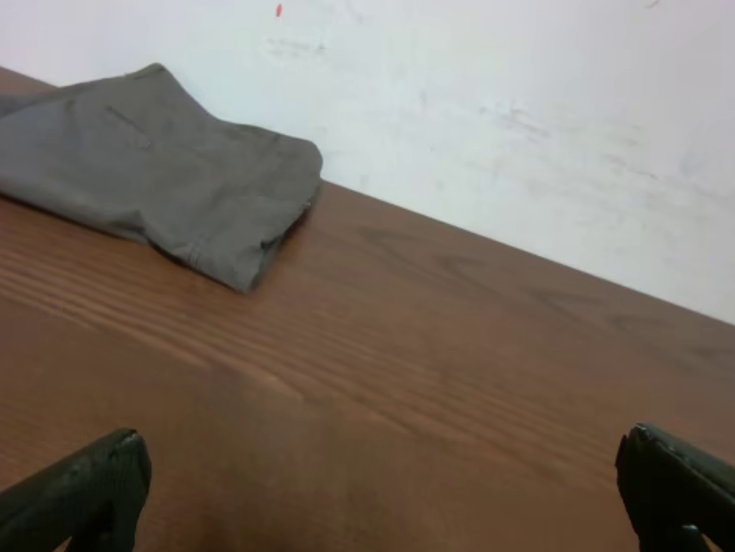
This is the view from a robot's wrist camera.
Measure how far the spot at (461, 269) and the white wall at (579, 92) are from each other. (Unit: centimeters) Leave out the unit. 22.4
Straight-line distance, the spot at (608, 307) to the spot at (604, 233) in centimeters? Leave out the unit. 9.2
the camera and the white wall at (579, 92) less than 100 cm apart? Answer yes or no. yes
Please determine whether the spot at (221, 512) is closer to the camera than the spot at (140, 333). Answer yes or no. yes
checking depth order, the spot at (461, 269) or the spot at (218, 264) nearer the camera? spot at (218, 264)
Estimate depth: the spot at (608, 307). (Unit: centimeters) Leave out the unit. 55.7
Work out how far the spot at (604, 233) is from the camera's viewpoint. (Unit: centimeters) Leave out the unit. 58.8
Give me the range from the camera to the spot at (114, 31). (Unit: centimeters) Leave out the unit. 56.5
